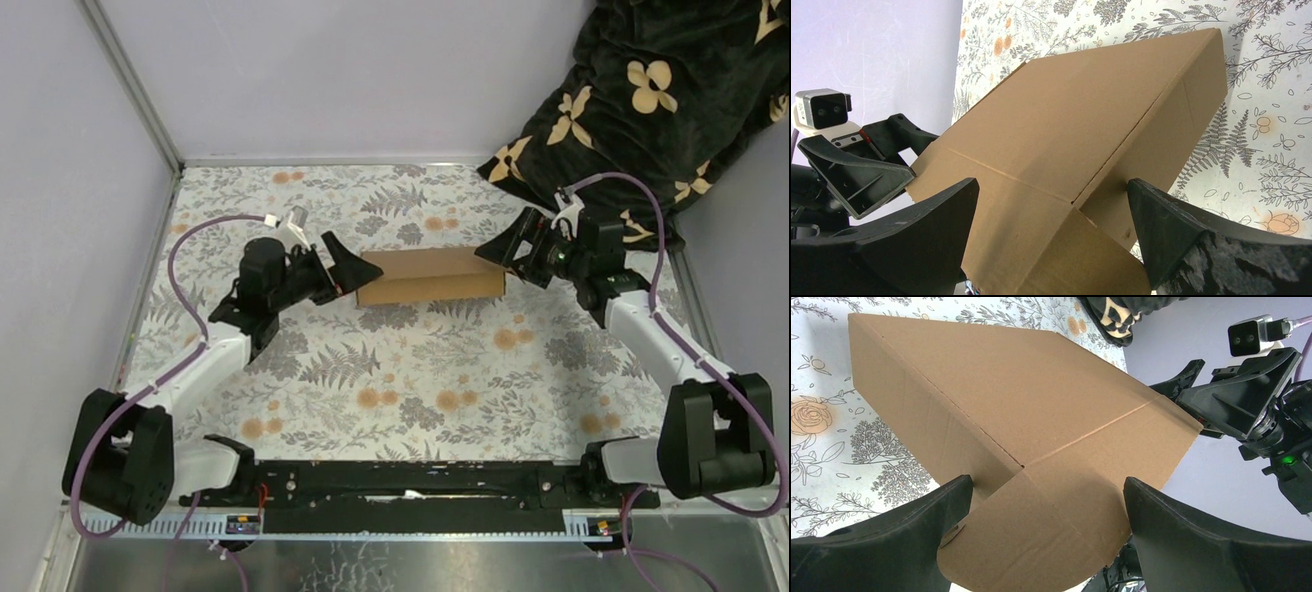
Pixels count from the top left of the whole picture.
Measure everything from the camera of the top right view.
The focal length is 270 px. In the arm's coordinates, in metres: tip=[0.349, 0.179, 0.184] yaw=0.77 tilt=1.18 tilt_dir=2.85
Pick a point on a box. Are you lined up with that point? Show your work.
Box: pixel (1080, 123)
Going straight down, the gripper lands at: (1054, 182)
Offset right in the picture ≈ -0.015 m (measured parallel to the ground, though from here the point appears right of the landing spot)
Offset up in the picture ≈ 0.039 m
Picture right, in the arm's axes = (cos(yaw), sin(yaw)) = (cos(0.77), sin(0.77)) = (0.718, 0.696)
Picture up, in the arm's axes = (-sin(yaw), cos(yaw)) = (-0.696, 0.718)
Move = offset right × picture right + offset up × picture up = -0.015 × (0.718, 0.696) + 0.039 × (-0.696, 0.718) = (-0.038, 0.018) m
Goal = tip + move = (0.349, 0.179) + (-0.038, 0.018) = (0.311, 0.197) m
Length of the move = √((-0.038)² + 0.018²) = 0.042 m
Lined up (within 0.02 m)? 0.042 ≥ 0.02, so no
